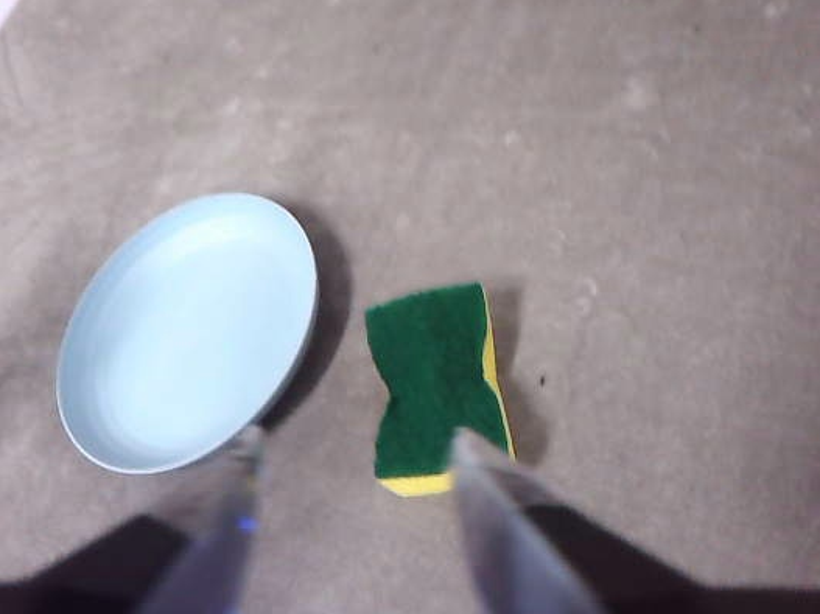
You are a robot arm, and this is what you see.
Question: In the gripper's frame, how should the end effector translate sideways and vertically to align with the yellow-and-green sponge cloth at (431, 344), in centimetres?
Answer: Shift 3.8 centimetres to the right and 7.2 centimetres down.

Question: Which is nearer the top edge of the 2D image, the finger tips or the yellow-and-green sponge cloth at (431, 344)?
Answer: The yellow-and-green sponge cloth at (431, 344) is closer to the top edge than the finger tips.

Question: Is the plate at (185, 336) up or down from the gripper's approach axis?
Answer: In the gripper's own frame, pointing straight at the plate at (185, 336) requires the gripper to move down.

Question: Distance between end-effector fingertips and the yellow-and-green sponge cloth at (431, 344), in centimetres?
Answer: roughly 23.1 centimetres

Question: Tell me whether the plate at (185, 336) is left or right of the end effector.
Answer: It's left for the plate at (185, 336).

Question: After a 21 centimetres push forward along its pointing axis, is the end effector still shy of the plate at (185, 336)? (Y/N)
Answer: Y

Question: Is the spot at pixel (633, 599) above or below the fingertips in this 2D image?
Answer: In the 2D image, the spot at pixel (633, 599) is below the fingertips.

